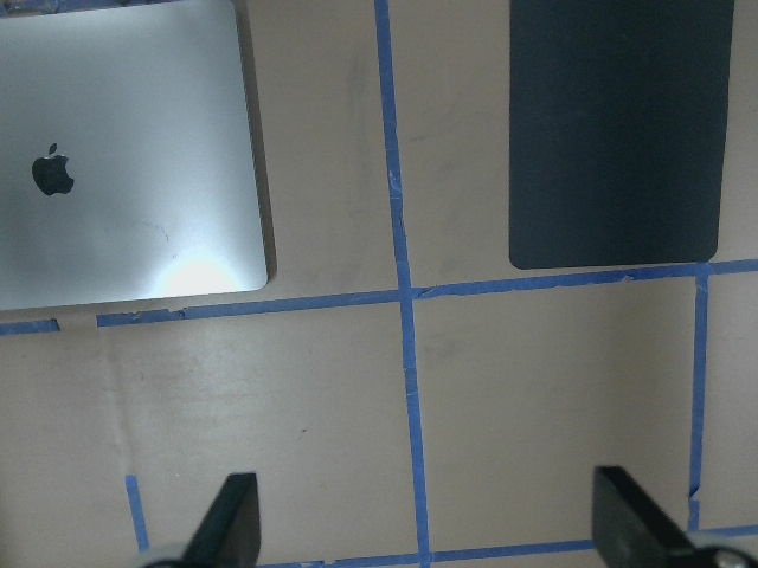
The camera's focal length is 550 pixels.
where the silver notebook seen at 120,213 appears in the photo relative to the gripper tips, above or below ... above
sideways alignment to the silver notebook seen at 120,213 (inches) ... left: 8
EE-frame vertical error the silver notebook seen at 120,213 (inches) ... up: 3
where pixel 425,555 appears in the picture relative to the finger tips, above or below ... below
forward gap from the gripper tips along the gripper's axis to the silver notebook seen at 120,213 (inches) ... 11
